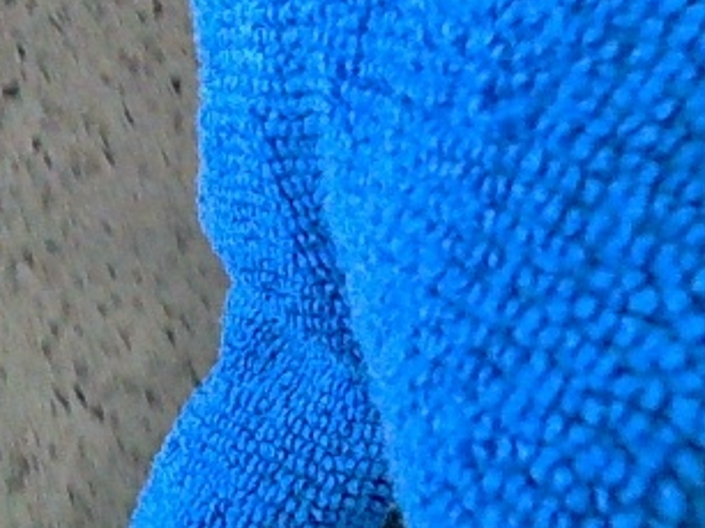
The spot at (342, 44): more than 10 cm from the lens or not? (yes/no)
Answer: No
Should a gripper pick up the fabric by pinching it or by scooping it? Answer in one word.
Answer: Pinching
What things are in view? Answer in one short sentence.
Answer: A blue terry cloth and a speckled grey-brown surface are in view.
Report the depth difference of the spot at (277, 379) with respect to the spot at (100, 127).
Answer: Just about -4.5 cm.
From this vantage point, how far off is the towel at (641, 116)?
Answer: The towel at (641, 116) sits about 5.7 cm away.
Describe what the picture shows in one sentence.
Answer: The picture is a close-up of folded, looped blue fabric next to a grey-brown surface with dark specks.
